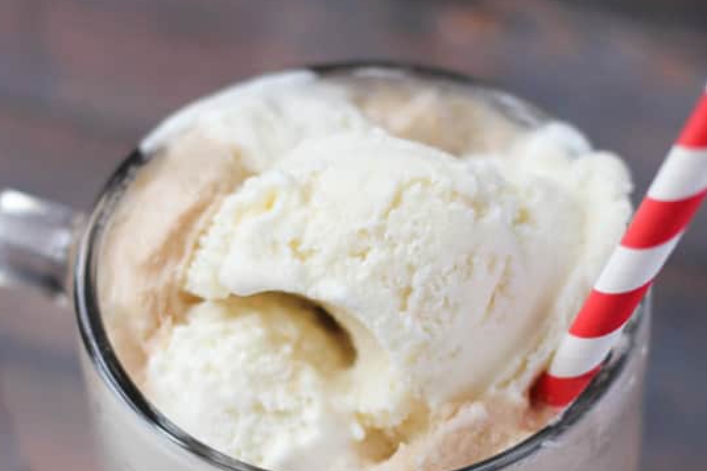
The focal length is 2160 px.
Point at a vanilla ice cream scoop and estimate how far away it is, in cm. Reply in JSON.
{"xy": [372, 279], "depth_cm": 28.6}
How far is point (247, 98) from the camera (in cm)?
32.1
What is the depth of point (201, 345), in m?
0.294
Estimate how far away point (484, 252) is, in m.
0.289
